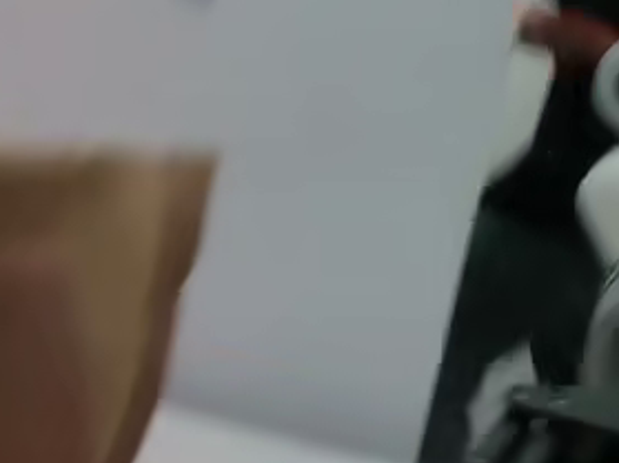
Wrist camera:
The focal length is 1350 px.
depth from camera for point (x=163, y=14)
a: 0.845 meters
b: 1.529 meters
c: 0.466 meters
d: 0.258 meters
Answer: a
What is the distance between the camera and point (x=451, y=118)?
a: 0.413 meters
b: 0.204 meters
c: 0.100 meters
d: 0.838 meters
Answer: d
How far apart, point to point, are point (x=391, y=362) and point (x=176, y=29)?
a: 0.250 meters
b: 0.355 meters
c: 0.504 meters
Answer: a
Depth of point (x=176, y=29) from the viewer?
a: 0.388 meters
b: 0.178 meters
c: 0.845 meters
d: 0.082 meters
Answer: c
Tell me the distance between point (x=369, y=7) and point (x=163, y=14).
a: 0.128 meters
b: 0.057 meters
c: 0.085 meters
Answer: a
